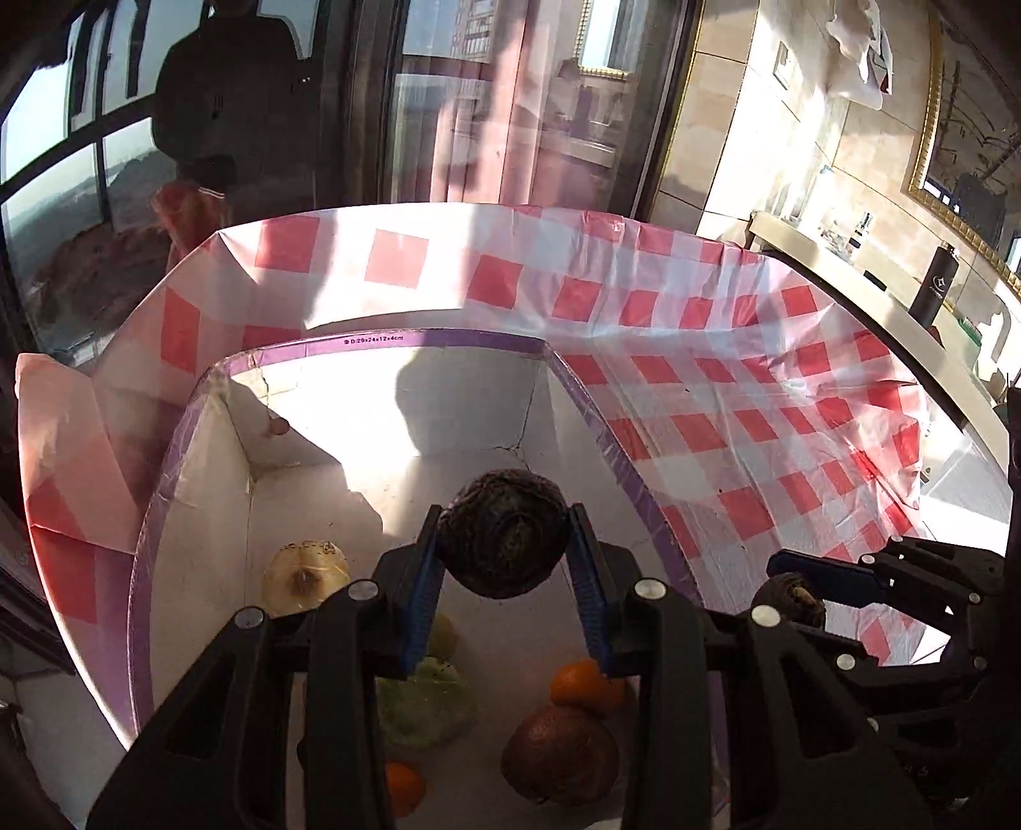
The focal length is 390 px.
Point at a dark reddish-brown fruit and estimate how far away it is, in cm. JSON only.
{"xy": [501, 537], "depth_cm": 10.3}
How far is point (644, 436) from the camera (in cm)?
39.3
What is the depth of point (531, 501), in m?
0.108
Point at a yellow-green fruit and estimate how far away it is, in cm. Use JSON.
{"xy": [441, 647], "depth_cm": 20.9}
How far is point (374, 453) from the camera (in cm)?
31.6
